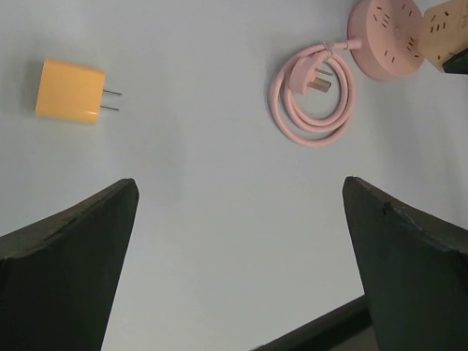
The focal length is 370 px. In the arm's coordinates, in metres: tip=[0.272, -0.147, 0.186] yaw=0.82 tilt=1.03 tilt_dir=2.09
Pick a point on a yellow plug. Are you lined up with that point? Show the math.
Yellow plug: pixel (459, 22)
Going straight down, the gripper lands at: (148, 180)
Offset right in the image ≈ 0.280 m
Offset up in the image ≈ 0.149 m
Image right, in the arm's axes = (cos(yaw), sin(yaw)) = (cos(0.82), sin(0.82)) = (0.682, 0.731)
Image up, in the arm's axes = (-sin(yaw), cos(yaw)) = (-0.731, 0.682)
Move = offset right * image right + offset up * image up = 0.280 * (0.682, 0.731) + 0.149 * (-0.731, 0.682) = (0.082, 0.306) m
Target = tip + move = (0.272, -0.147) + (0.082, 0.306) = (0.354, 0.159) m
Distance to move = sqrt(0.082^2 + 0.306^2) = 0.317 m
Lined up (within 0.02 m)? 0.317 >= 0.02, so no
